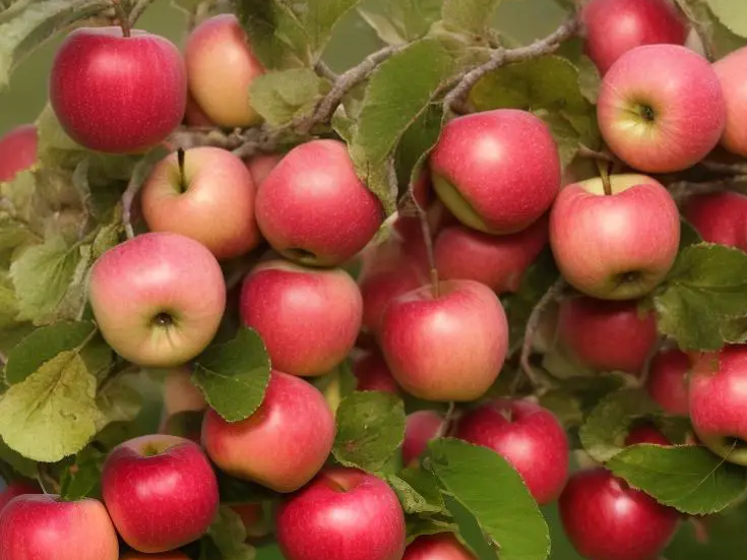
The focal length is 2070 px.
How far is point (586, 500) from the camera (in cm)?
124.1
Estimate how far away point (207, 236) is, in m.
1.13
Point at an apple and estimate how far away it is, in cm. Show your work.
Location: (158, 298)
Edge pixels: (90, 271), (220, 323)
Span in pixels = √((220 − 90)² + (323 − 271)²) = 140 px
Physical span ≈ 7.3 cm
Depth = focal length × physical span / span in pixels = 2070 × 7.3 / 140 = 107.9 cm
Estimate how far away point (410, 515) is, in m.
1.19
